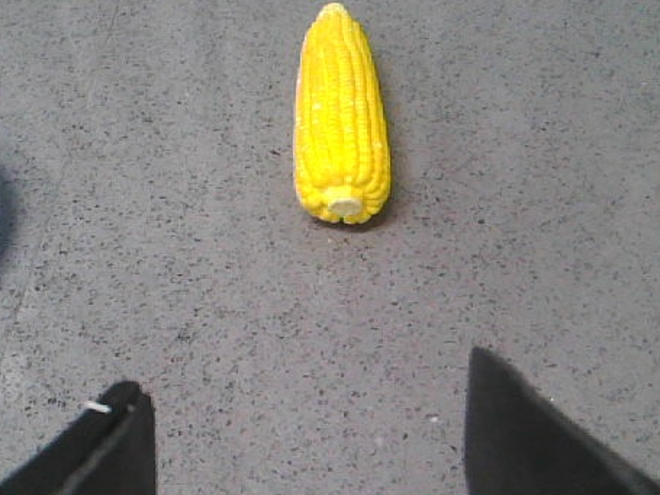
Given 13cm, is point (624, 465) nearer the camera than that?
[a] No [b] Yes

[b]

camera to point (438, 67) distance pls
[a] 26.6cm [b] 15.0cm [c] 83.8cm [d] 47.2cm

[d]

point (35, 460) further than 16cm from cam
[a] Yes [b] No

[b]

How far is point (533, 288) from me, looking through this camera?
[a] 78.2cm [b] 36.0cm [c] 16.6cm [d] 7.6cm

[b]

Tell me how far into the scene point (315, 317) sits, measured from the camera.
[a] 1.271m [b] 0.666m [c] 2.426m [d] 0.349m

[d]

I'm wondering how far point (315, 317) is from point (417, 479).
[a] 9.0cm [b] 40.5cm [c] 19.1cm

[a]

